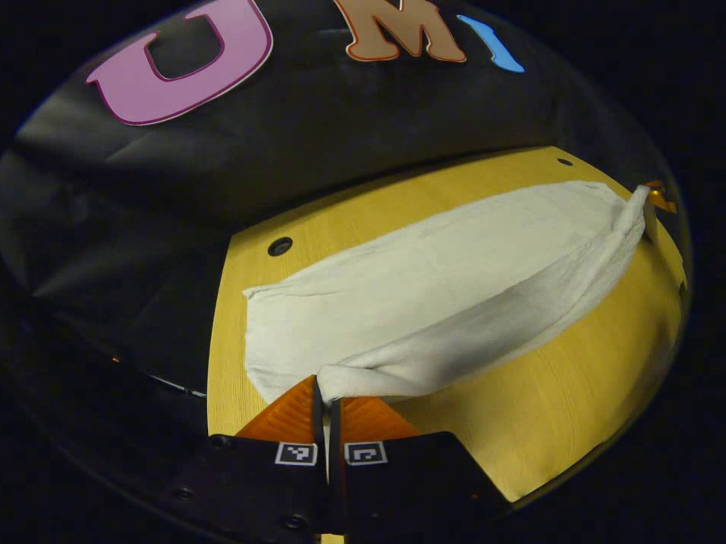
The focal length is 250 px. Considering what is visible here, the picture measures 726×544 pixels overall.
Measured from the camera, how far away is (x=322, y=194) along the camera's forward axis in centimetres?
47.8

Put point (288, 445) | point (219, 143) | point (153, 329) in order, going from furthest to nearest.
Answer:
1. point (153, 329)
2. point (219, 143)
3. point (288, 445)

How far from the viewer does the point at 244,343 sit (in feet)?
1.012

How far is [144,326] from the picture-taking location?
0.382 m

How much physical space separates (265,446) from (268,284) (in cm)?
33.8

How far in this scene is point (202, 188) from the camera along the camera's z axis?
13.35 inches

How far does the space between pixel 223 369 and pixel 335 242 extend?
0.985 feet

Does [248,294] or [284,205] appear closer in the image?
[248,294]

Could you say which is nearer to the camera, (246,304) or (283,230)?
(246,304)

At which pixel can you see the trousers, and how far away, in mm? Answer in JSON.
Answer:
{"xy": [435, 287], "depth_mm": 309}

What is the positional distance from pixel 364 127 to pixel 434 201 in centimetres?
20.4

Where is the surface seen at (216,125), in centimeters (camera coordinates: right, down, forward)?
(-20.8, -25.6, 25.0)

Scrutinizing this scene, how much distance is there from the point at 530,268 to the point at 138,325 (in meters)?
0.781

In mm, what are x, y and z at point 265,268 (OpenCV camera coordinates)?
(-174, -8, 409)

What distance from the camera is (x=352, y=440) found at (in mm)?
72

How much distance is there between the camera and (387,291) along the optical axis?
1.050ft

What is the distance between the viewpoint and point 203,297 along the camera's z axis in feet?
1.574

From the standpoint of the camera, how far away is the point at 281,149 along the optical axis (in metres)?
0.342

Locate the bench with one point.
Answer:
(563,408)
